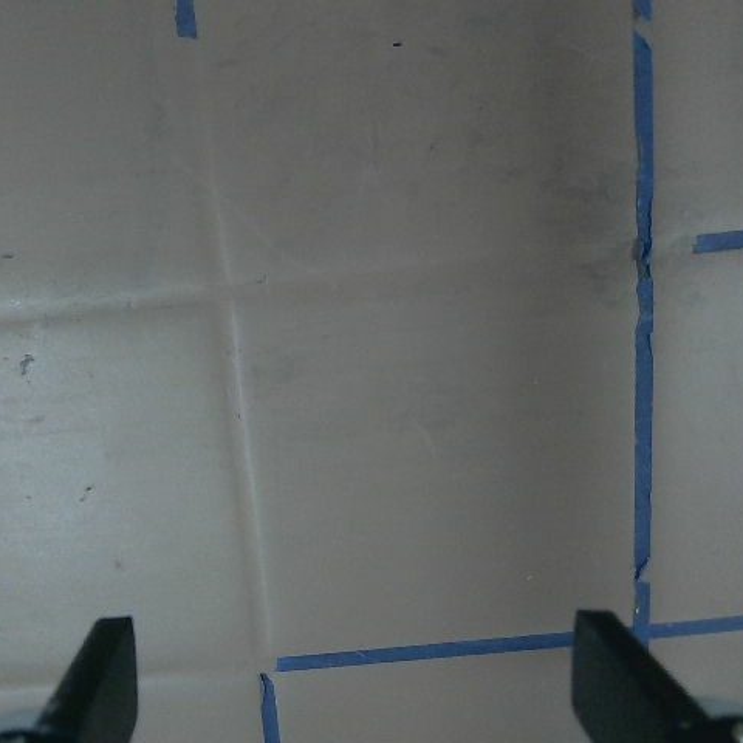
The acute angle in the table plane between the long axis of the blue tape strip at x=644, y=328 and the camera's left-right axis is 86 deg.
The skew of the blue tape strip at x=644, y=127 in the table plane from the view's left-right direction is 85 deg.
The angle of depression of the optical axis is 76 deg.
